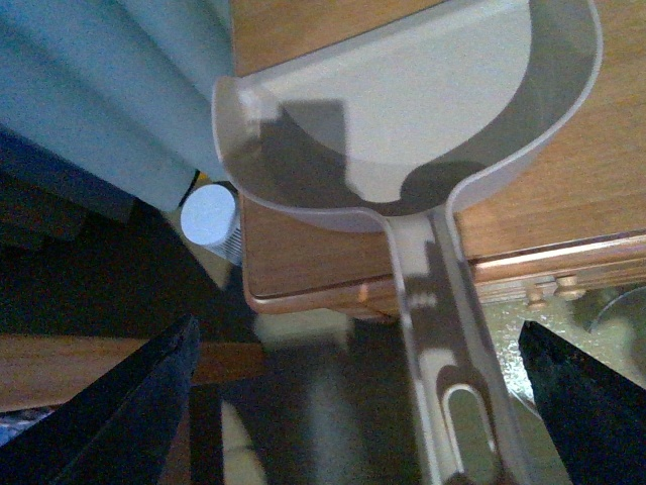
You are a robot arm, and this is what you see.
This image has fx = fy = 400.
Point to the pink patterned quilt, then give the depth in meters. Not found
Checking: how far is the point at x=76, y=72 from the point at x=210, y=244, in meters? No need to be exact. ~0.30 m
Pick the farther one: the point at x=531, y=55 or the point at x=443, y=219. The point at x=531, y=55
